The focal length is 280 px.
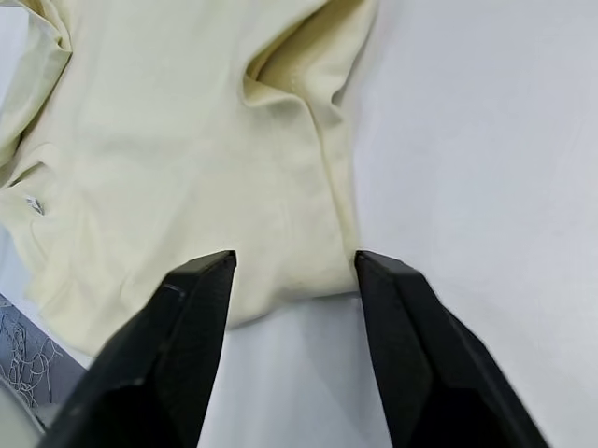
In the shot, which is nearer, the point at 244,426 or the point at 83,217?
the point at 244,426

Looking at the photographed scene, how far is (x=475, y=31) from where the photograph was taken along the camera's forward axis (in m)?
0.093

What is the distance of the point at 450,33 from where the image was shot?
96 mm

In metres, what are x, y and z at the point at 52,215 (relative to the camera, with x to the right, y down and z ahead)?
(-0.200, -0.020, 0.230)

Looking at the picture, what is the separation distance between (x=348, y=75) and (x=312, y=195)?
0.150ft

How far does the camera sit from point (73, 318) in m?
0.201

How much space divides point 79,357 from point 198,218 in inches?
5.88

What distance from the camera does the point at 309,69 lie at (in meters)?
0.105

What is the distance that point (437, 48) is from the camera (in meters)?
0.097

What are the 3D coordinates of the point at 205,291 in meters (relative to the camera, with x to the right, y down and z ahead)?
(-0.024, 0.013, 0.073)

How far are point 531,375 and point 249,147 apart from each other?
0.411 ft

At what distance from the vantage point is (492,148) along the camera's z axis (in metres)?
0.088

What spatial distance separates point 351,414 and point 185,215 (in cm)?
12.1

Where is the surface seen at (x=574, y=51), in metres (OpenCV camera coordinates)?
(0.081, -0.055, 0.080)

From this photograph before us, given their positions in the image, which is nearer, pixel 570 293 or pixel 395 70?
pixel 570 293

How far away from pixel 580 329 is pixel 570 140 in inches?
2.07

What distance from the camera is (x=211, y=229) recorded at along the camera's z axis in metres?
0.140

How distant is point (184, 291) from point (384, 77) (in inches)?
3.90

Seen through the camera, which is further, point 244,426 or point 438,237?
point 244,426

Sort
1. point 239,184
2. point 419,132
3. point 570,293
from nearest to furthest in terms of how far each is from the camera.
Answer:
1. point 570,293
2. point 419,132
3. point 239,184

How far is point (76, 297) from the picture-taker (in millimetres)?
201

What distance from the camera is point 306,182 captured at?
10.8cm

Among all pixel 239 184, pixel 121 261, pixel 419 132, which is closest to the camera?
pixel 419 132
